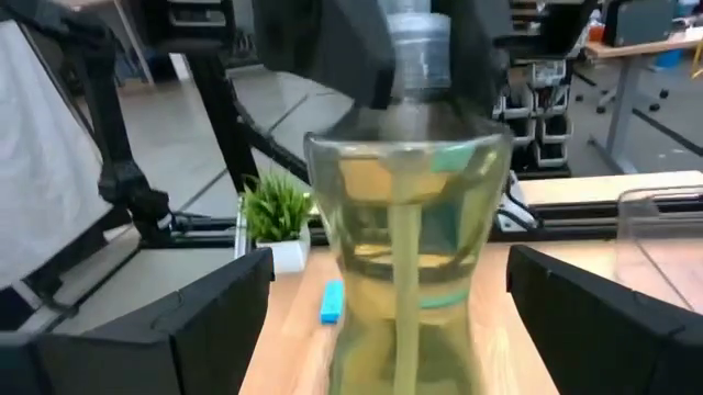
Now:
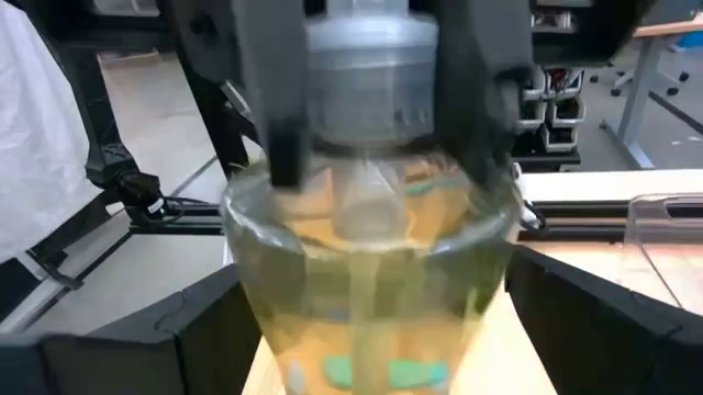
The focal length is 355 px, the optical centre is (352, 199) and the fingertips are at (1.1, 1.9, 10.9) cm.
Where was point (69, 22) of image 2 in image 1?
[160, 30]
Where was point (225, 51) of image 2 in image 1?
[289, 51]
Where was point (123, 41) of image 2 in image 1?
[195, 48]
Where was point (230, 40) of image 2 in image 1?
[297, 39]
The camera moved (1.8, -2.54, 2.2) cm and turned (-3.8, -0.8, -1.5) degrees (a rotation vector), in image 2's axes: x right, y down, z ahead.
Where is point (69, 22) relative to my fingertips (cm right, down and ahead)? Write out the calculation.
Match in image 1: (160, 30)
Lens distortion: small
Without the rotation = (160, 30) rotated by (3.8, 0.8, 1.5) degrees = (165, -4)
Shift in x = 165 − 69 = 96 px
Pixels from centre = 165 − 352 = -187 px
Depth = (focal length × move right − pixels from centre × move ahead) / shift = (355 × 1.8 − (-187) × 2.2) / 96 = (639 − (-411.4)) / 96 = 1050.4 / 96 = 10.9 cm
Right of the camera = (x − centre x) × depth / focal length = (69 − 352) × 10.9 / 355 = -8.7 cm
Down from the camera = (y − centre y) × depth / focal length = (22 − 199) × 10.9 / 355 = -5.4 cm
Offset = (right, down, depth) − fingertips = (-8.7, -5.4, 10.9) − (1.1, 1.9, 10.9) = (-9.8, -7.3, 0.0) cm
Would closing now pinch that exact spot? no
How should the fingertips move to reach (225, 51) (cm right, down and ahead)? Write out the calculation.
Match in image 1: (289, 51)
Lens distortion: small
Without the rotation = (289, 51) rotated by (3.8, 0.8, 1.5) degrees = (297, 21)
Shift in x = 297 − 225 = 72 px
Pixels from centre = 297 − 352 = -55 px
Depth = (focal length × move right − pixels from centre × move ahead) / shift = (355 × 1.8 − (-55) × 2.2) / 72 = (639 − (-121)) / 72 = 760 / 72 = 10.6 cm
Right of the camera = (x − centre x) × depth / focal length = (225 − 352) × 10.6 / 355 = -3.8 cm
Down from the camera = (y − centre y) × depth / focal length = (51 − 199) × 10.6 / 355 = -4.4 cm
Offset = (right, down, depth) − fingertips = (-3.8, -4.4, 10.6) − (1.1, 1.9, 10.9) = (-4.9, -6.3, -0.3) cm
Would closing now pinch that exact spot? no
